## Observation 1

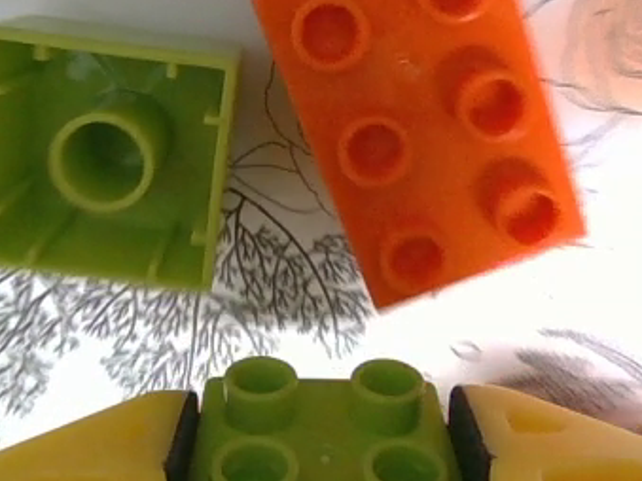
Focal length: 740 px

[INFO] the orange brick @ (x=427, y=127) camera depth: 96 mm
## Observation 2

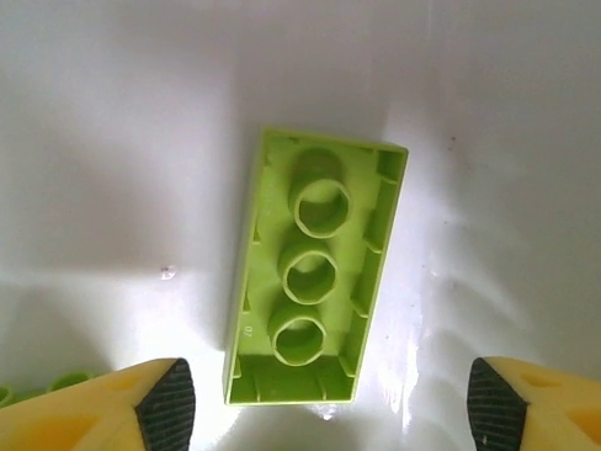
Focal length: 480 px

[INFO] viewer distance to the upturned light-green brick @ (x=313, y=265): 109 mm
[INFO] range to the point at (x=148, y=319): 113 mm
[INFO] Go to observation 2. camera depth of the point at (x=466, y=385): 122 mm
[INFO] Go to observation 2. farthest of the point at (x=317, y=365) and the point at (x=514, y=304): the point at (x=317, y=365)
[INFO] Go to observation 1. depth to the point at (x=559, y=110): 115 mm
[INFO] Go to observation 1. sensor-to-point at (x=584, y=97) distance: 114 mm
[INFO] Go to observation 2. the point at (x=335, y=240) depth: 107 mm
